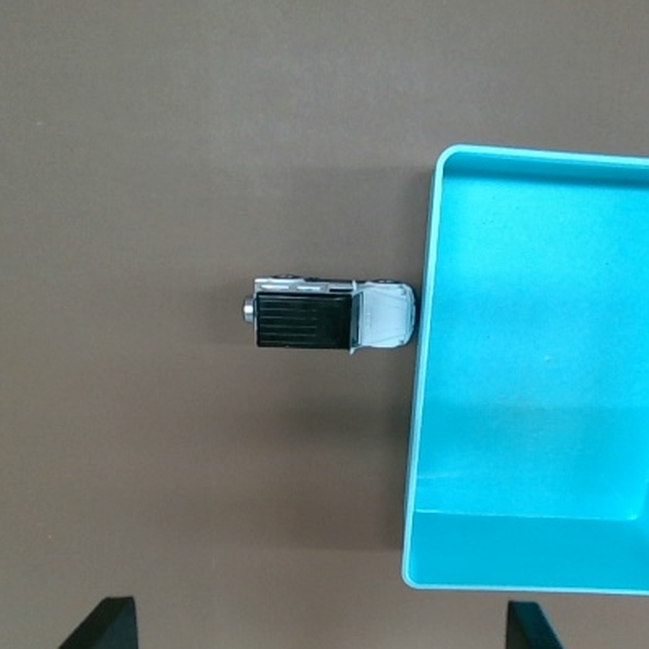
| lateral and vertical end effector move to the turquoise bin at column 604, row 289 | 0.21 m to the right and 0.10 m up |
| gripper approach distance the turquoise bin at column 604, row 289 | 0.36 m |
